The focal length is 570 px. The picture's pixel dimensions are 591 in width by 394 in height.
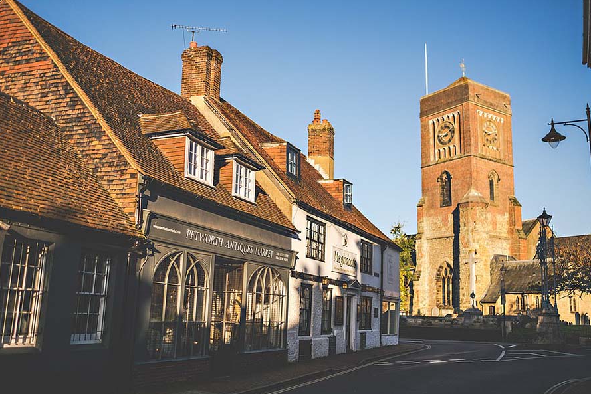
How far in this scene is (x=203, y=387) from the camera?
13.7 m

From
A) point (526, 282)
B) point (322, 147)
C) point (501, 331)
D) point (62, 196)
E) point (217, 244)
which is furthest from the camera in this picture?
point (526, 282)

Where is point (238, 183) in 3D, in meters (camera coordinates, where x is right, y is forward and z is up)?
(-1.76, 17.84, 0.44)

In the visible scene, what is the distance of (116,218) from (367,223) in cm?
1915

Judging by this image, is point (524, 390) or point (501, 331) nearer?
point (524, 390)

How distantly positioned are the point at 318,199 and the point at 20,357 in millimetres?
15045

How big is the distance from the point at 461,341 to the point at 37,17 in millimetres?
32088

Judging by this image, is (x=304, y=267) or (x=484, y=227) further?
(x=484, y=227)

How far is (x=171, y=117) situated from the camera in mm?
16189

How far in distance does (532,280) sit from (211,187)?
1857 inches

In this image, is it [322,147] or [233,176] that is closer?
[233,176]

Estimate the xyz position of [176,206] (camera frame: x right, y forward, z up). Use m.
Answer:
(-2.98, 14.32, -0.23)

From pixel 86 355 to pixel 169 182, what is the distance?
4430mm

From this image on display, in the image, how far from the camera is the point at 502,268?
191 feet

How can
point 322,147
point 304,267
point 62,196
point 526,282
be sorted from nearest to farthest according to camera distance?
point 62,196 → point 304,267 → point 322,147 → point 526,282

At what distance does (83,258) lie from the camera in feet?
39.6

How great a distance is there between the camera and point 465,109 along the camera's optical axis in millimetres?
64779

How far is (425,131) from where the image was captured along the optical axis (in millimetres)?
70023

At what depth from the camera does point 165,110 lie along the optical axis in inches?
728

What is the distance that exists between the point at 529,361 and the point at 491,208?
42.7 meters

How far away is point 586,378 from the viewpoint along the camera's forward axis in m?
16.6

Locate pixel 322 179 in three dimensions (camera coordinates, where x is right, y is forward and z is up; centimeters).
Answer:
(135, 2841, 89)

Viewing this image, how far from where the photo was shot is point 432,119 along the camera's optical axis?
69589 mm
